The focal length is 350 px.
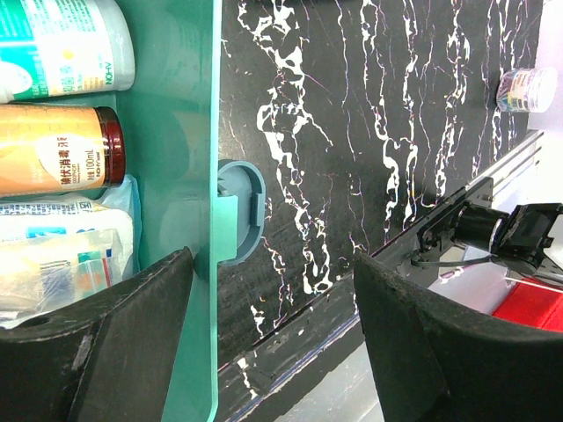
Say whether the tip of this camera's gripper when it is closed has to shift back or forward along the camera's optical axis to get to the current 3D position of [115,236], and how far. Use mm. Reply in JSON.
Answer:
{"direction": "forward", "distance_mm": 32}

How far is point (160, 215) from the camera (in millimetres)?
175

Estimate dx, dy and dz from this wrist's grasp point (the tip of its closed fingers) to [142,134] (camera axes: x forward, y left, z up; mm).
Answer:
(32, 68, 60)

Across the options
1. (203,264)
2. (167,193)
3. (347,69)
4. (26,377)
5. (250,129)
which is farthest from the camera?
(347,69)

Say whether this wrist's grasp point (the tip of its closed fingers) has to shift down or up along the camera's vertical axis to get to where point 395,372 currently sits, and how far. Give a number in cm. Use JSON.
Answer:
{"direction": "down", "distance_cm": 2.5}

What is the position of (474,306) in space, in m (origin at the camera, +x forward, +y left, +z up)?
(0.693, -0.405, -0.189)

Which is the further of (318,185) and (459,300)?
(459,300)

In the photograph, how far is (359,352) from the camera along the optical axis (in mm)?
470

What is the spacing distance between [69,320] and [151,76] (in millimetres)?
126

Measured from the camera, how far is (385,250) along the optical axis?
0.443 metres

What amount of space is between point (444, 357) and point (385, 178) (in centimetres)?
35.0

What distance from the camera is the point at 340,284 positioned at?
15.98 inches

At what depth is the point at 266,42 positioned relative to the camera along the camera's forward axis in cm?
26.1

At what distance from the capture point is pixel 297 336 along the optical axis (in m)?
0.384

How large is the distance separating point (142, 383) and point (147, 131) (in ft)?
0.406

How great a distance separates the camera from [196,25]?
0.125m

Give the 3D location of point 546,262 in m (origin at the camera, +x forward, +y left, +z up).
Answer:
(0.411, -0.328, -0.059)

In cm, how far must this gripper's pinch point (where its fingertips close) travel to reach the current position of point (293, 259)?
19.7

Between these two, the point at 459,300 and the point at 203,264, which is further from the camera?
the point at 459,300

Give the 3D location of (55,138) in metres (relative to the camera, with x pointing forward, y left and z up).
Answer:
(0.160, 0.103, 0.035)

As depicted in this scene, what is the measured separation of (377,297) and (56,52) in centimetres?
16.8

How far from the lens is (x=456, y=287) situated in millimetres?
611

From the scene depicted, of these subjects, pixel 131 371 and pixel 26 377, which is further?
pixel 131 371

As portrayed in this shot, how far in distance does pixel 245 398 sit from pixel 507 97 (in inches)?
20.92

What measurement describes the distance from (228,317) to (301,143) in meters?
0.171

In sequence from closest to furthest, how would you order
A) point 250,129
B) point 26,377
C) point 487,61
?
point 26,377, point 250,129, point 487,61

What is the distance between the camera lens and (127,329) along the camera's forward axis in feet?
0.282
